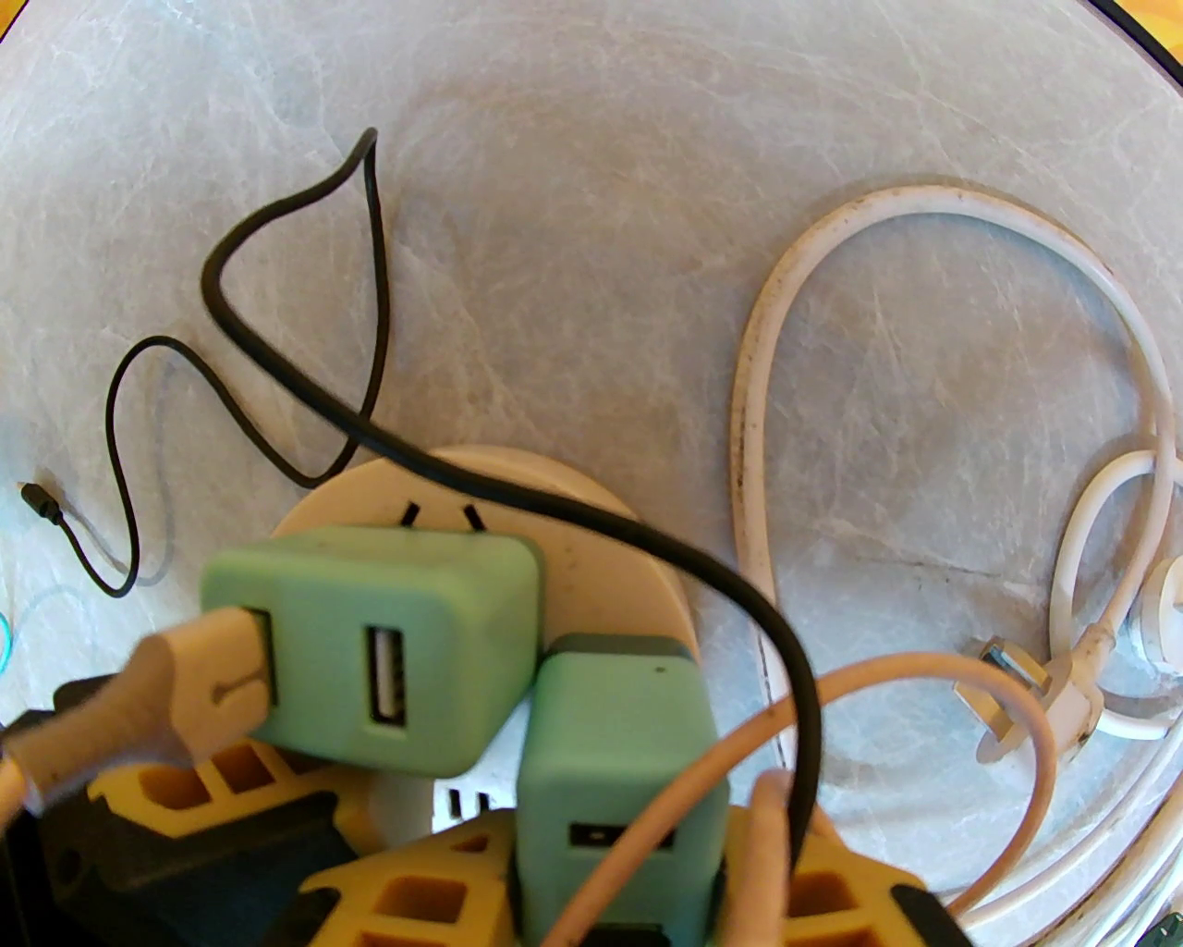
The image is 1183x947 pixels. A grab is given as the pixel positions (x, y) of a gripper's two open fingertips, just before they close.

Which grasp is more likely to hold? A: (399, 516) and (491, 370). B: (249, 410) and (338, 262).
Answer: B

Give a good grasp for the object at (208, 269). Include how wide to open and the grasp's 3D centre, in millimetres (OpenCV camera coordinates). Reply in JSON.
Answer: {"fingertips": [[274, 405], [337, 294]], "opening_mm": 29, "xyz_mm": [-66, -35, 124]}

